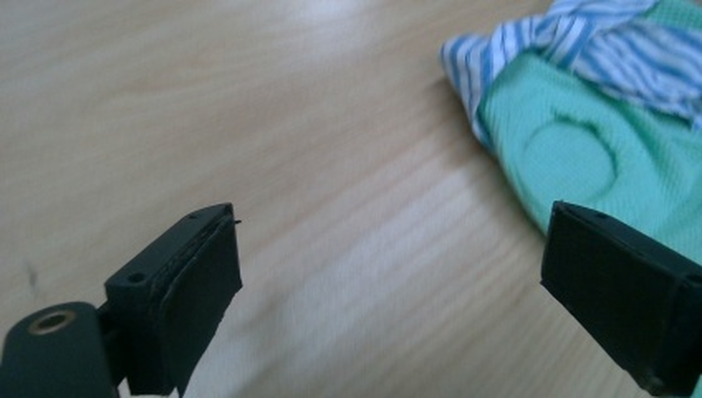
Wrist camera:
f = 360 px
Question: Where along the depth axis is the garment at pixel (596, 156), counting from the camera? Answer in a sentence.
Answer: Seen from the camera, the garment at pixel (596, 156) lies at a depth of 15.9 cm.

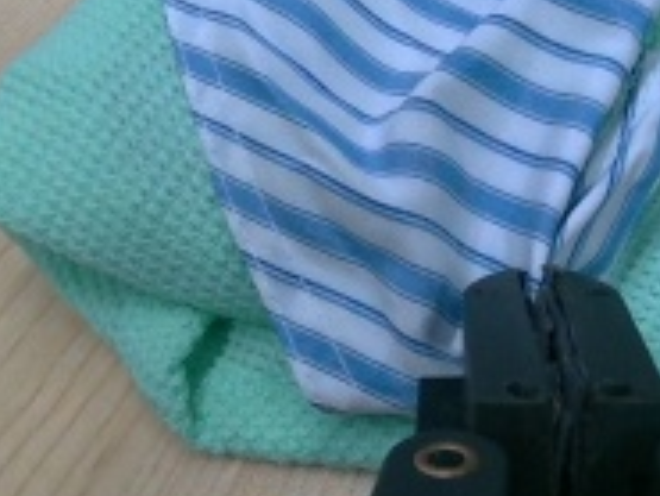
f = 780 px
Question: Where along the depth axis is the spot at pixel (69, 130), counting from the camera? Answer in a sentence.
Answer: Seen from the camera, the spot at pixel (69, 130) lies at a depth of 12.8 cm.

